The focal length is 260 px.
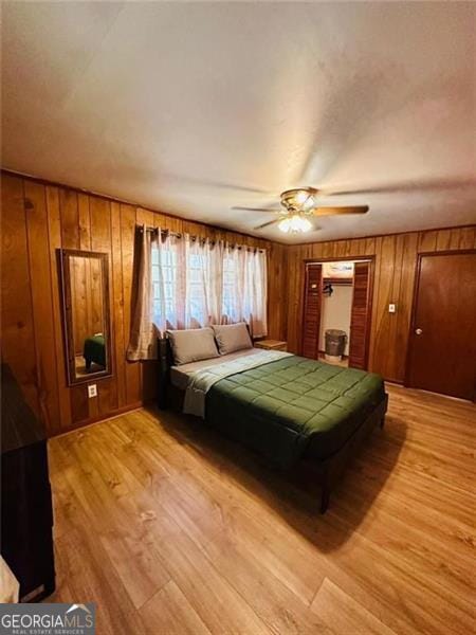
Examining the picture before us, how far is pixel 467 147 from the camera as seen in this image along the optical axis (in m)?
1.59

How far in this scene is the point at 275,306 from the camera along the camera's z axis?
498cm

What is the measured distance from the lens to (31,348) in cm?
231

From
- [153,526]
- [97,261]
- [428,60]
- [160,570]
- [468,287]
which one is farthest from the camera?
[468,287]

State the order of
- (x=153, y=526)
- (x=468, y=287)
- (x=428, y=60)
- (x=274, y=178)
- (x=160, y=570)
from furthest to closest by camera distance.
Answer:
(x=468, y=287) → (x=274, y=178) → (x=153, y=526) → (x=160, y=570) → (x=428, y=60)

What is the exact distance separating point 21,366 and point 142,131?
2.12 meters

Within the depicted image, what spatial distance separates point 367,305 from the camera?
4262 mm

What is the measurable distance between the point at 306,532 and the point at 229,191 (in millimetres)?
2641

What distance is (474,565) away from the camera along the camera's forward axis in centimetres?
143

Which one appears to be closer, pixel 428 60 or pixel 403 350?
pixel 428 60

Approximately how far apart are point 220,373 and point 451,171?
8.21ft

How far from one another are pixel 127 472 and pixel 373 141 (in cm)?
288

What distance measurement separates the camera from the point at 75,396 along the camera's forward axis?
8.64ft

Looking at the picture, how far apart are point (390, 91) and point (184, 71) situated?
908 mm

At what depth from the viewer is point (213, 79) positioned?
1.14 metres

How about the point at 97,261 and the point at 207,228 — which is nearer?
the point at 97,261

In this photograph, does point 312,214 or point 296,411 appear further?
point 312,214

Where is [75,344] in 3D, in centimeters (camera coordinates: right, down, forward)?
(-159, 26, 259)

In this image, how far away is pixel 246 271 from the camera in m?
4.16

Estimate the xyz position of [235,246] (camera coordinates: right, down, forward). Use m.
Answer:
(-0.04, -1.07, 3.94)

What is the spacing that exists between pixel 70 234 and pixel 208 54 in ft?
6.83

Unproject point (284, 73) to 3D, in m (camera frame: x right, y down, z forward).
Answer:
(0.19, -1.02, 1.10)

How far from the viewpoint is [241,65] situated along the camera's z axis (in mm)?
1061
